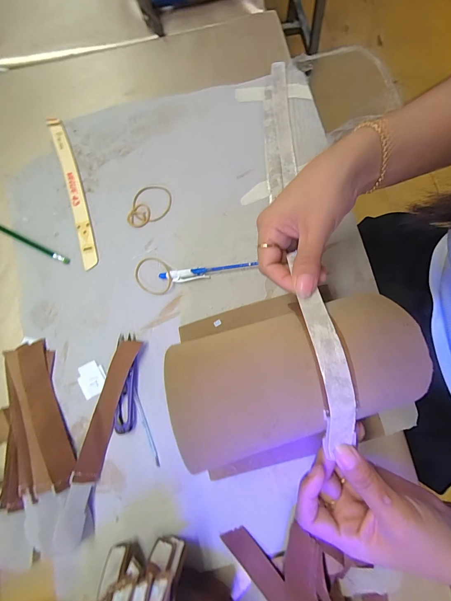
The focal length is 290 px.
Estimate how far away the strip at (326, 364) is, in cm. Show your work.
Endpoints: (317, 288), (344, 445)
Actual span ≈ 11.5 cm
Span in the image = sqrt((344 - 317)^2 + (445 - 288)^2) = 159 px
Depth = focal length * actual span / span in the image = 290 * 11.5 / 159 = 21.0 cm
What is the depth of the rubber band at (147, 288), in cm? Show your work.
Endpoints: (154, 256), (154, 295)
Actual span ≈ 4.5 cm
Span in the image = 295 - 256 = 39 px
Depth = focal length * actual span / span in the image = 290 * 4.5 / 39 = 33.5 cm
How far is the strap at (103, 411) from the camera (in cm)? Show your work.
Endpoints: (129, 340), (83, 484)
Actual span ≈ 16.0 cm
Span in the image = sqrt((129 - 83)^2 + (484 - 340)^2) = 151 px
Depth = focal length * actual span / span in the image = 290 * 16.0 / 151 = 30.7 cm
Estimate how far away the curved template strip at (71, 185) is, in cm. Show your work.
Endpoints: (55, 118), (94, 267)
Actual span ≈ 18.9 cm
Span in the image = sqrt((94 - 55)^2 + (267 - 118)^2) = 154 px
Depth = focal length * actual span / span in the image = 290 * 18.9 / 154 = 35.6 cm
